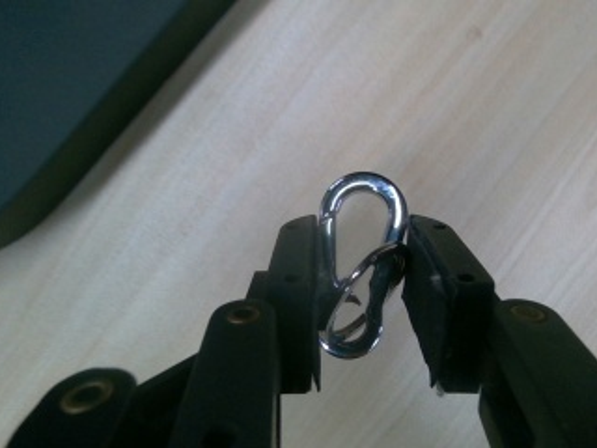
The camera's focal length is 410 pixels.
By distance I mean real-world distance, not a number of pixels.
The point at (467, 217) and the point at (305, 256) are 97 millimeters apart.
From the viewpoint of this photo, the point at (467, 217) is 157 millimeters away.
The point at (441, 366) appears at a camera distance of 77 millimeters.
The point at (206, 142) is more remote from the camera than the point at (305, 256) by 65 millimeters.
Looking at the point at (81, 195) and the point at (271, 335), the camera sits closer to the point at (271, 335).
The depth at the point at (286, 273) is 82 millimeters.
